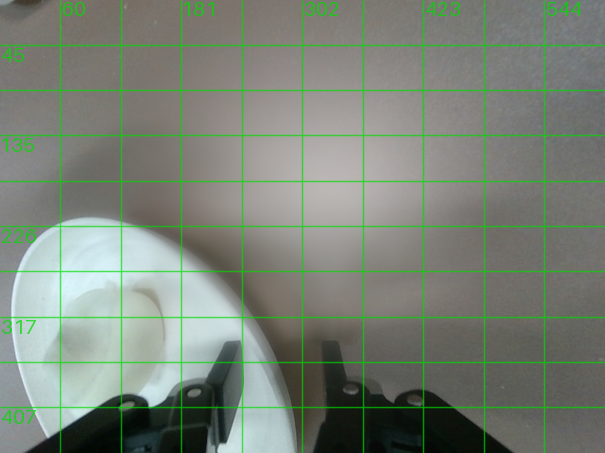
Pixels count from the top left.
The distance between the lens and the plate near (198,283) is 15.9 cm.
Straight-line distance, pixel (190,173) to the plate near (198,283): 5.4 cm.
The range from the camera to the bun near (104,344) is 15.5 cm.
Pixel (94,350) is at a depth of 15.4 cm.
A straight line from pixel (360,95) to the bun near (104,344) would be 14.7 cm long.
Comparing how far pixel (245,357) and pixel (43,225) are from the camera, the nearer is pixel (245,357).
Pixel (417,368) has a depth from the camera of 14.9 cm.
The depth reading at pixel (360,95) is 13.6 cm.
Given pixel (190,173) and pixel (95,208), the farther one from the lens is pixel (95,208).
